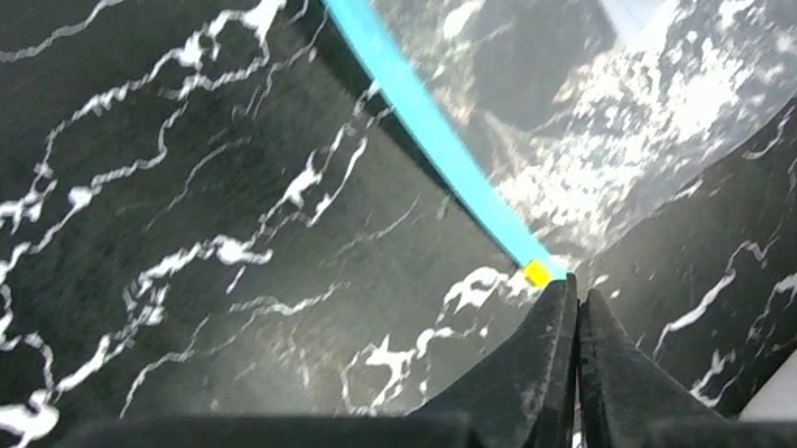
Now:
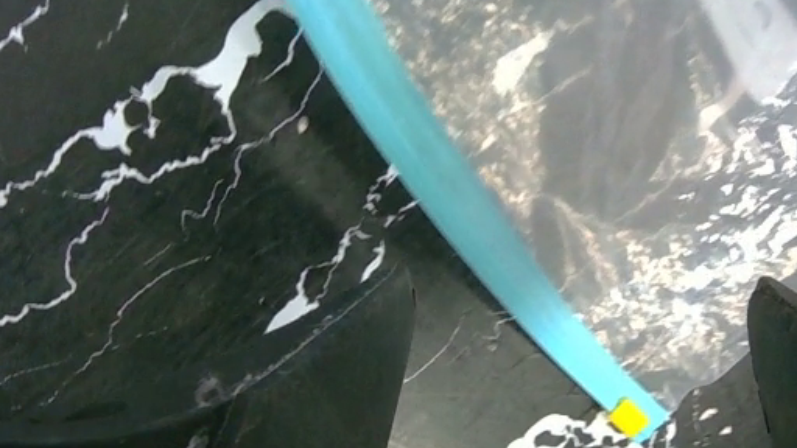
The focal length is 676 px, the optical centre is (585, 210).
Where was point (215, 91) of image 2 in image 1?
[255, 31]
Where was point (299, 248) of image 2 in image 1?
[309, 137]
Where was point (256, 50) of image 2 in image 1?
[282, 3]
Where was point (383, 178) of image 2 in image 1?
[367, 91]
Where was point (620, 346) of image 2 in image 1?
[532, 221]
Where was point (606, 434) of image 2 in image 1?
[523, 287]
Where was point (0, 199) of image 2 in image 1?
[121, 95]
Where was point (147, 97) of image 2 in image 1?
[213, 31]
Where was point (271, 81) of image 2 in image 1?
[292, 24]
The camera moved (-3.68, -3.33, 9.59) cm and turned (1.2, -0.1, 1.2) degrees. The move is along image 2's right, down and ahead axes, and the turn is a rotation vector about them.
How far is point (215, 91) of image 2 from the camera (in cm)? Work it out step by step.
Match in image 1: (255, 31)
Lens distortion: small
With the camera's turn undone = (255, 31) rotated by (-1.2, 0.1, -1.2) degrees = (255, 53)
Parallax in x = 255 - 215 = 40 px
Pixels from centre = 255 - 585 = -330 px
Depth = (focal length × move right - pixels from centre × move ahead) / parallax = (676 × (-3.68) - (-330) × 9.59) / 40 = (-2487.68 - (-3164.7)) / 40 = 677.02 / 40 = 16.9 cm
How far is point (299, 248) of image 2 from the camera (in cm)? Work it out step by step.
Match in image 1: (309, 137)
Lens distortion: small
With the camera's turn undone = (309, 137) rotated by (-1.2, 0.1, -1.2) degrees = (310, 157)
Parallax in y = 157 - 248 = -91 px
Pixels from centre = 157 - 210 = -53 px
Depth = (focal length × move down - pixels from centre × move ahead) / parallax = (676 × (-3.33) - (-53) × 9.59) / (-91) = (-2251.08 - (-508.27)) / (-91) = -1742.81 / (-91) = 19.2 cm
